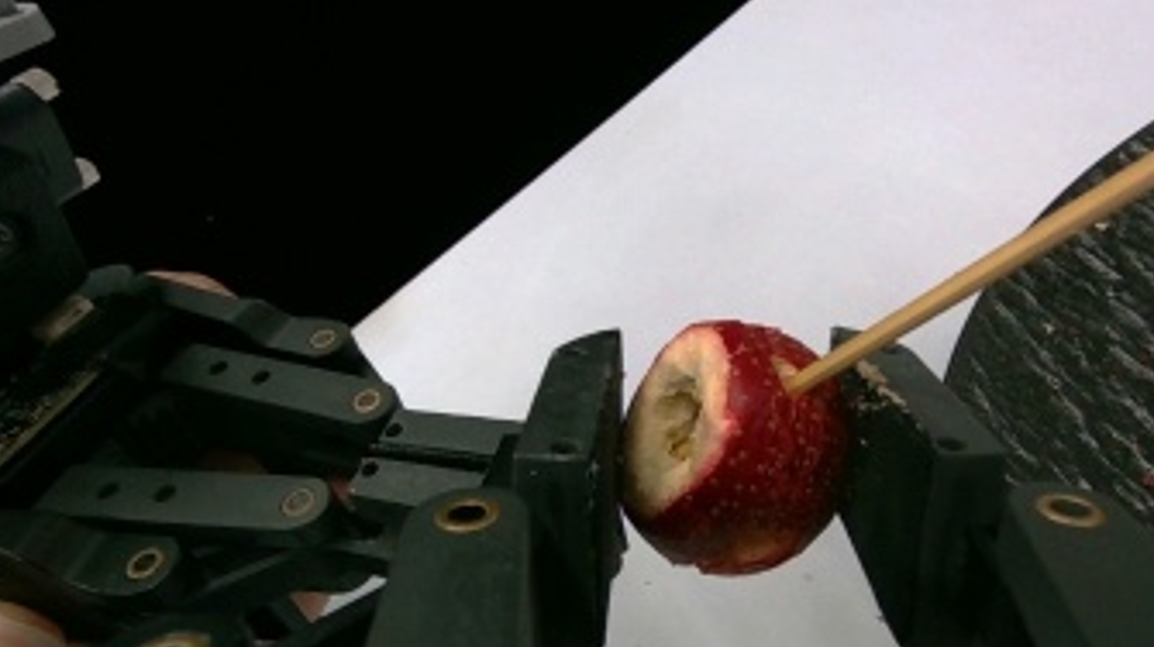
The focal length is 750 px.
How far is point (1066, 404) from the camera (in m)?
0.147
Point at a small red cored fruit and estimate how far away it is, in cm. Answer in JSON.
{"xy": [732, 449], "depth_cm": 8.1}
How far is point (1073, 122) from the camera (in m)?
0.224
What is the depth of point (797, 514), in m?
0.083
